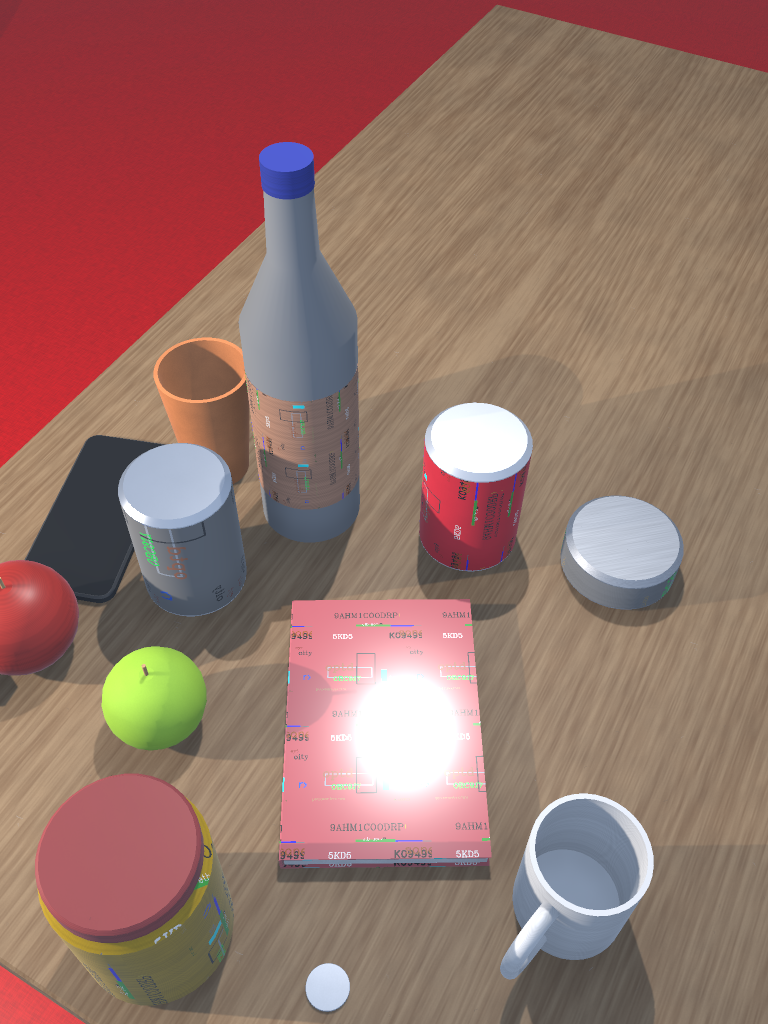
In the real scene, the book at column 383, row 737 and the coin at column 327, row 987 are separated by 15.0 cm, point to point.
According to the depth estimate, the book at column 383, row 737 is 63.8 cm from the camera.
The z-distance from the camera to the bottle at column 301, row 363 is 61.3 cm.
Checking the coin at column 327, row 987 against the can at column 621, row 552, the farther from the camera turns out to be the can.
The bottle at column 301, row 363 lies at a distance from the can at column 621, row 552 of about 26.9 cm.
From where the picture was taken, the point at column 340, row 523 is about 75.0 cm away.
